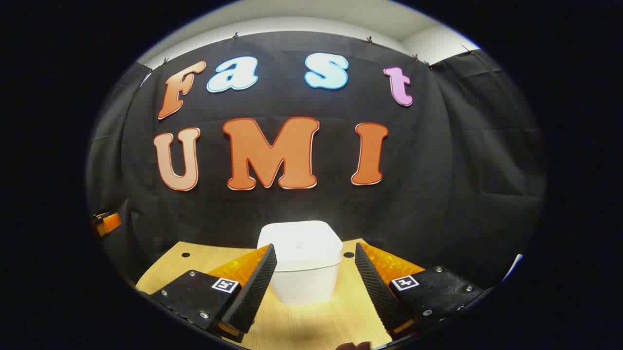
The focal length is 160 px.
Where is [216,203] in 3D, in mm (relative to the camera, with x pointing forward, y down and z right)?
(555, 116, -399)

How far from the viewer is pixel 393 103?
58.7 centimetres

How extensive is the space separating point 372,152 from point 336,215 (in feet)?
1.152

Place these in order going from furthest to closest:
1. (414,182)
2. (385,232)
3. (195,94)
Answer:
(385,232), (414,182), (195,94)

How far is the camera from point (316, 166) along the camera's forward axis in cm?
59.7

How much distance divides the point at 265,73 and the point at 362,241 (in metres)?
1.016

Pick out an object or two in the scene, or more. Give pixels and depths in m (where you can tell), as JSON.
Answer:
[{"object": "white garbage bin", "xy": [304, 260], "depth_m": 0.272}, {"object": "table", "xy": [311, 321]}, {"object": "pale ceiling", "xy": [350, 9]}]

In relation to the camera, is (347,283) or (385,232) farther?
(385,232)

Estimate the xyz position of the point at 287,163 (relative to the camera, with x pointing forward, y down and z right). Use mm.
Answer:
(568, -66, -89)

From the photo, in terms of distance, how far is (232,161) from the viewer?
521 millimetres

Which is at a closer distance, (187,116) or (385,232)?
(187,116)

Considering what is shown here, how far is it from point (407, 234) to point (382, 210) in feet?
0.740

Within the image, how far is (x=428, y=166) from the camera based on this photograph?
0.612 metres

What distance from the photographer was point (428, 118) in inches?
23.27

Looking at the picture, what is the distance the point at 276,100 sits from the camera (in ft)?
1.630

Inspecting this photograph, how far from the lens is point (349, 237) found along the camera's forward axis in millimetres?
745

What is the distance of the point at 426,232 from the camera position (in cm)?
61.2

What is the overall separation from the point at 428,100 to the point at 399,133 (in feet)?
1.101
